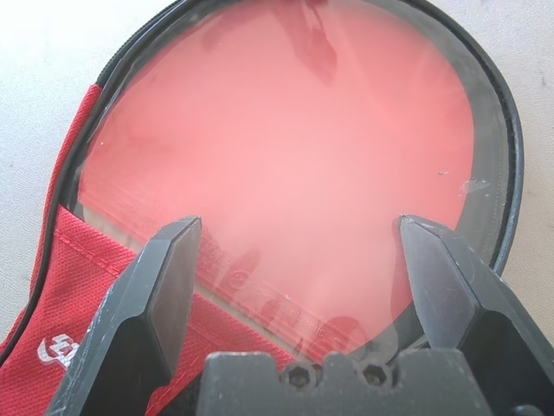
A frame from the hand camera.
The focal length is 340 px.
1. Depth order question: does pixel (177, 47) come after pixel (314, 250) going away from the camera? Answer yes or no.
Yes
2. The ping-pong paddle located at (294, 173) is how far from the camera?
143 millimeters
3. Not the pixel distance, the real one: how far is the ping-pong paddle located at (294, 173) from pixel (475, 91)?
86 millimeters
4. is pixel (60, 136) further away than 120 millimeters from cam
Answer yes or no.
Yes
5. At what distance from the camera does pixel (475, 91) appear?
144 millimeters
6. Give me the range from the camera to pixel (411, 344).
119 millimeters
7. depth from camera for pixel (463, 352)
83 millimeters
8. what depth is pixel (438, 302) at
93 millimeters
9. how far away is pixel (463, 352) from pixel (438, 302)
14 millimeters
